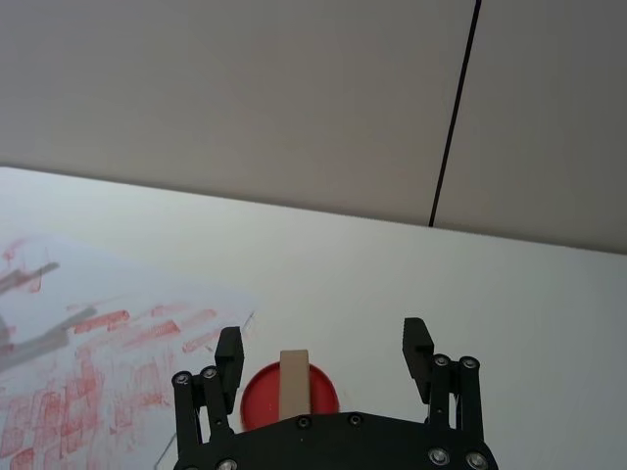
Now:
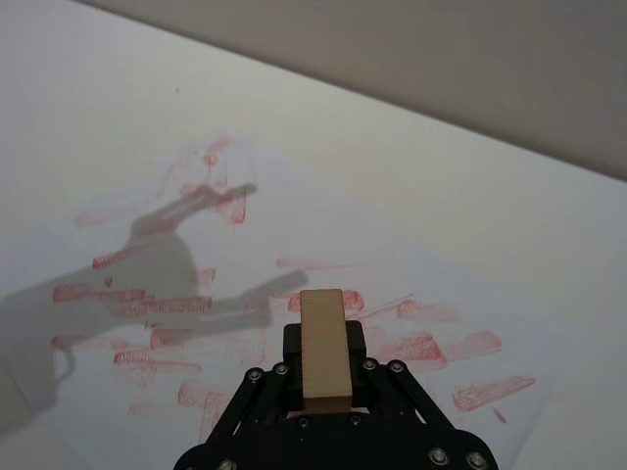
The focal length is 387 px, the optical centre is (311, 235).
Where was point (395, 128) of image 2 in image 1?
[156, 204]
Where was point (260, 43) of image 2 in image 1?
[49, 163]
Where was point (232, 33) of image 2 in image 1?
[24, 159]
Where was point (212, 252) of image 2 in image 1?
[14, 315]
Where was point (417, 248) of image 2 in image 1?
[167, 274]
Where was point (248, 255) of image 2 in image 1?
[44, 309]
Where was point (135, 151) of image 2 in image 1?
out of view
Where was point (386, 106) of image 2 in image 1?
[151, 191]
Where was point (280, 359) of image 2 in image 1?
[68, 362]
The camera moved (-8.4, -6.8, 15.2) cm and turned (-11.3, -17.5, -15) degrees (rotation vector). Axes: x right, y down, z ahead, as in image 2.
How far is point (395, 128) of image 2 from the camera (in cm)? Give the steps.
In image 1: (156, 204)
Lens distortion: small
With the camera's turn undone = (156, 204) rotated by (11.3, 17.5, 15) degrees = (300, 106)
Parallax in x = 300 - 395 = -95 px
Pixels from centre = 300 - 311 = -11 px
Depth = (focal length * move right - pixels from centre * move ahead) / parallax = (387 * (-8.4) - (-11) * 15.2) / (-95) = (-3250.8 - (-167.2)) / (-95) = -3083.6 / (-95) = 32.5 cm
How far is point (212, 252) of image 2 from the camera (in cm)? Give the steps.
In image 1: (14, 315)
Lens distortion: small
With the camera's turn undone = (14, 315) rotated by (11.3, 17.5, 15) degrees = (171, 179)
Parallax in y = 179 - 252 = -73 px
Pixels from centre = 179 - 235 = -56 px
Depth = (focal length * move down - pixels from centre * move ahead) / parallax = (387 * (-6.8) - (-56) * 15.2) / (-73) = (-2631.6 - (-851.2)) / (-73) = -1780.4 / (-73) = 24.4 cm
